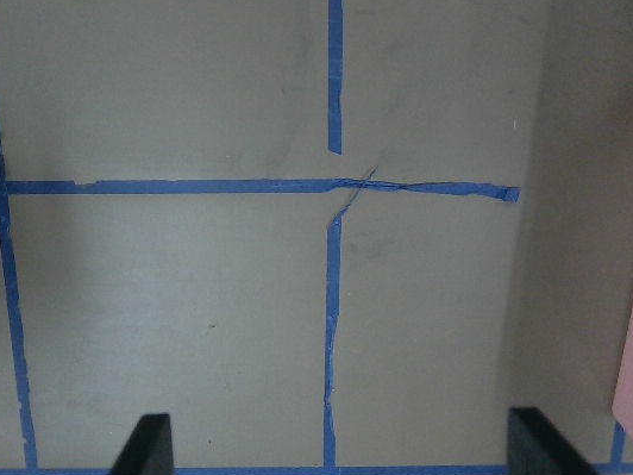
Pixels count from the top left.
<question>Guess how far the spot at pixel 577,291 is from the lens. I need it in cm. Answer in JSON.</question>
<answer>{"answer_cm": 43.1}</answer>
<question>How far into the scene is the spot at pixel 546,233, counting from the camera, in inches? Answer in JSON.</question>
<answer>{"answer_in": 16.5}</answer>
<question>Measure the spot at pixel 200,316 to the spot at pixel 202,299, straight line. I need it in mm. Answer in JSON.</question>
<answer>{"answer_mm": 14}</answer>
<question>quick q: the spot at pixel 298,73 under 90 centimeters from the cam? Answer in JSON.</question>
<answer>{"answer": true}</answer>
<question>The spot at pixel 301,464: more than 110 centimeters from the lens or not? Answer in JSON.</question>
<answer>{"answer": false}</answer>
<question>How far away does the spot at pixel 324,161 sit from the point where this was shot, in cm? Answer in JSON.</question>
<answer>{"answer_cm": 39.8}</answer>
